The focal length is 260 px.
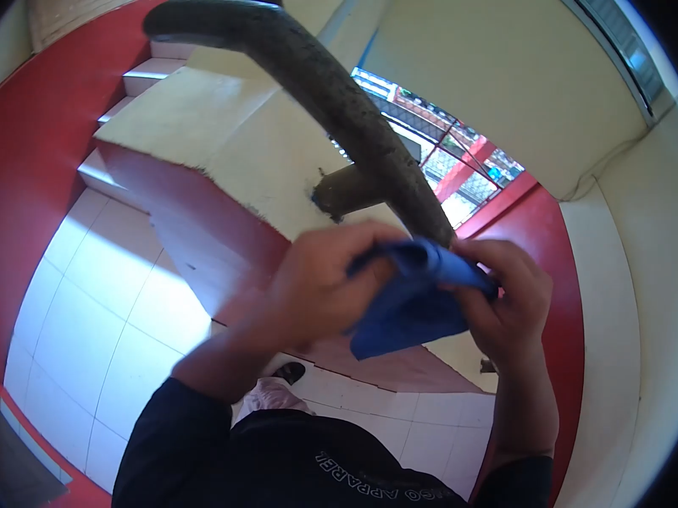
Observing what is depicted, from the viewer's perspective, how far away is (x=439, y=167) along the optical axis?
531.8 centimetres

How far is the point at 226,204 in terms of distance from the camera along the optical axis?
0.247m

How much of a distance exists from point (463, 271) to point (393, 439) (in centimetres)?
204.7

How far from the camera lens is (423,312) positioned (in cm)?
22.3

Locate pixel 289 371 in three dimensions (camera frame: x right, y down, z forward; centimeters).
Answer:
(-25.6, 62.0, 125.9)

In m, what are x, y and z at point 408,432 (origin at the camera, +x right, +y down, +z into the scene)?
(0.599, 1.448, 1.707)

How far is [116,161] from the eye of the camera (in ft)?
0.706

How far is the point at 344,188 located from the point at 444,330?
0.190 m

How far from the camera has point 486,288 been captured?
169mm

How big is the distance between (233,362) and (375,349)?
16.4cm

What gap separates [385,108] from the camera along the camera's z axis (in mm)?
2951

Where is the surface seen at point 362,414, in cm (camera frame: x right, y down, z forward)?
(18.3, 110.7, 156.3)

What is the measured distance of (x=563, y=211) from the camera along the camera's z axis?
2038 mm

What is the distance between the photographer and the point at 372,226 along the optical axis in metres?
0.178

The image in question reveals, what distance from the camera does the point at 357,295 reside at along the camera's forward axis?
177mm
